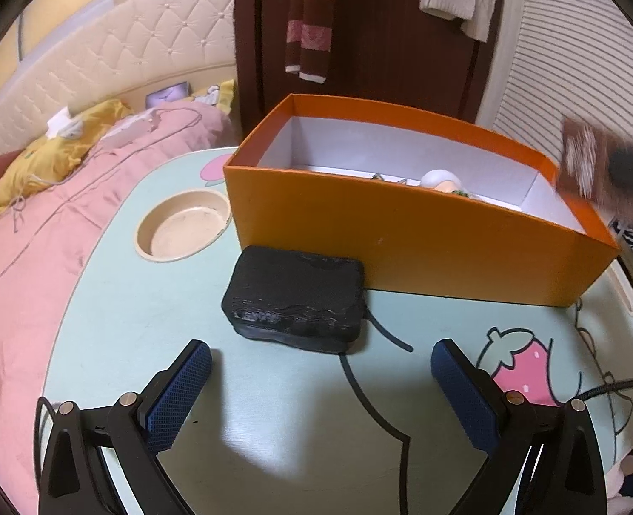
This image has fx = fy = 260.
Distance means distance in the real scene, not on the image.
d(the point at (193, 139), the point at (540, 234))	22 in
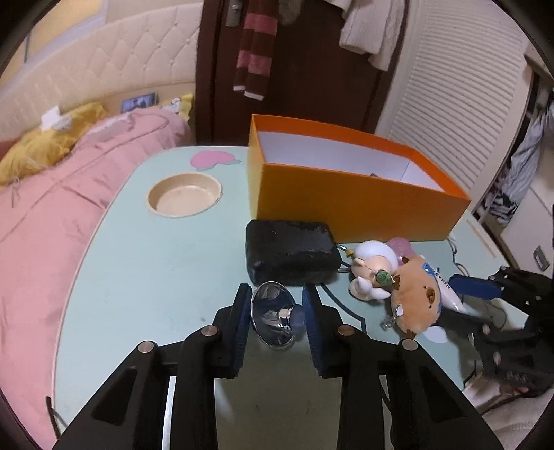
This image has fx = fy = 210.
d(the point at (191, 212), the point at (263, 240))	3 in
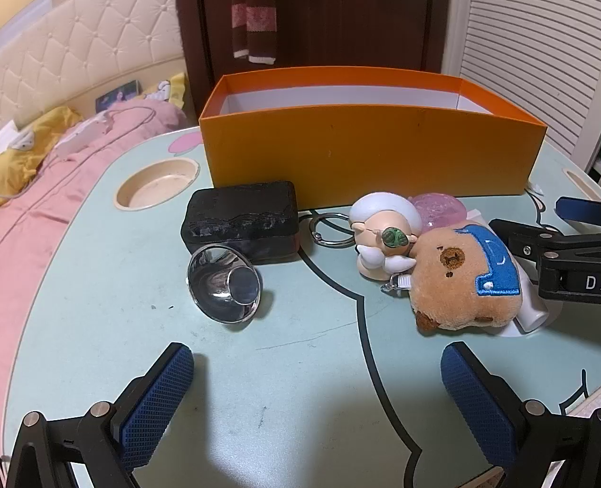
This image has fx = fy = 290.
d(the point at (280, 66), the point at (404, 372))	34 in
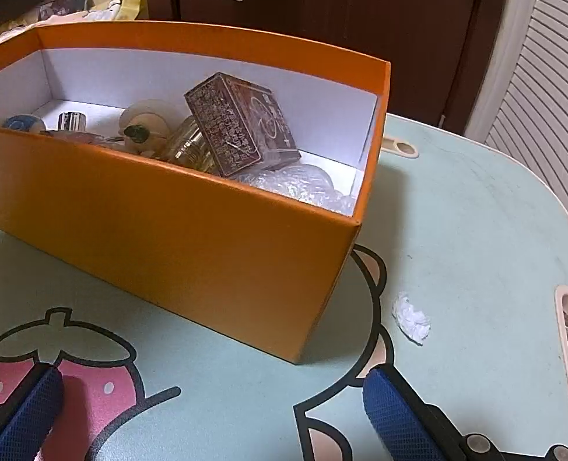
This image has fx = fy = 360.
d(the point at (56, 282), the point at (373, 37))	32 in
